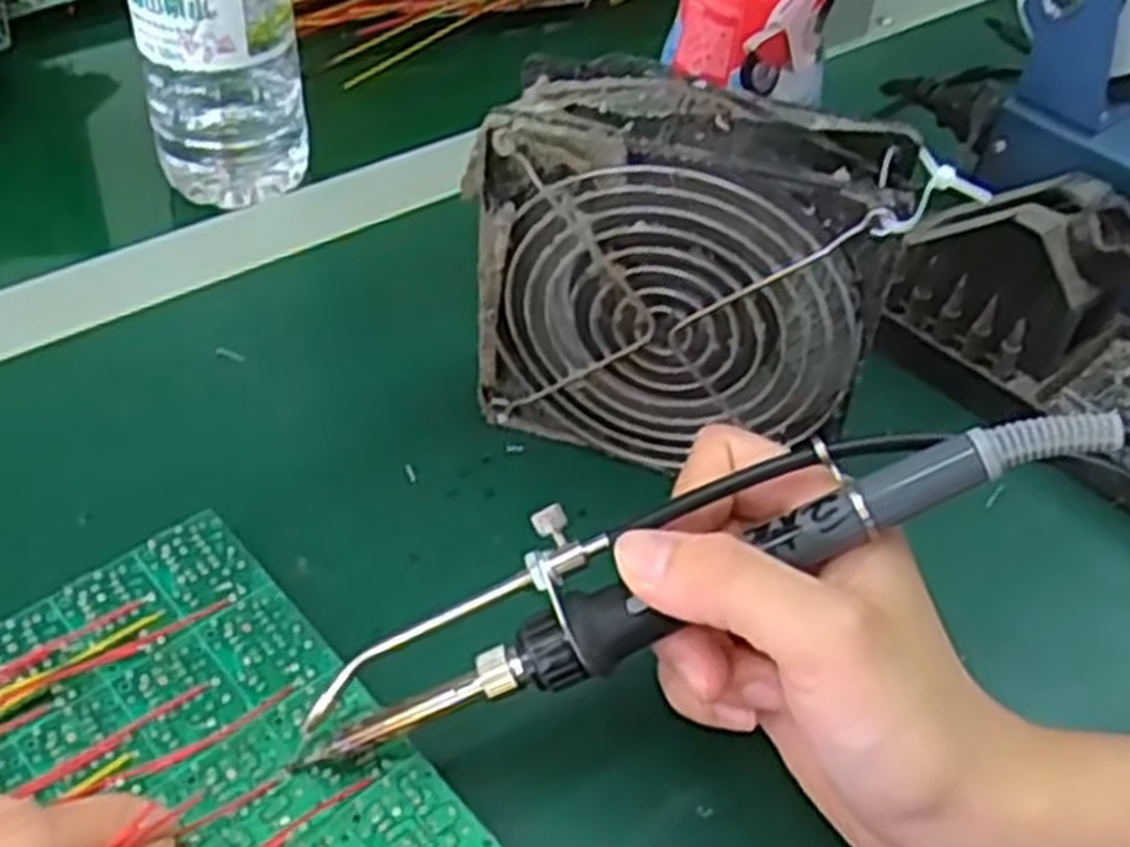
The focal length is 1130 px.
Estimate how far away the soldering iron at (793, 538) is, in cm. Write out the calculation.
Edge pixels: (303, 762), (1129, 432)
True span parallel to the image plane ~ 21.5 cm
Apparent span = sqrt((1129 - 303)**2 + (762 - 432)**2) = 889 px
Distance from the camera = focal length * true span / apparent span = 1130 * 21.5 / 889 = 27.3 cm
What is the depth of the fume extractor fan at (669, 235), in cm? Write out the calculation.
Edge pixels: (460, 182), (919, 182)
True span parallel to the image plane ~ 14.5 cm
Apparent span = 919 - 460 = 459 px
Distance from the camera = focal length * true span / apparent span = 1130 * 14.5 / 459 = 35.7 cm
